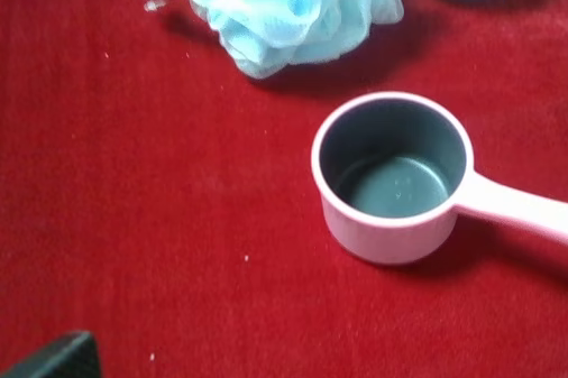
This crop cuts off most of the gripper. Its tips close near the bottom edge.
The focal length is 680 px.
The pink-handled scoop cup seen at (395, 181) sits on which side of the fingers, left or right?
right
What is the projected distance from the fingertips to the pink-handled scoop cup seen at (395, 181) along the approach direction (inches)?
11.4
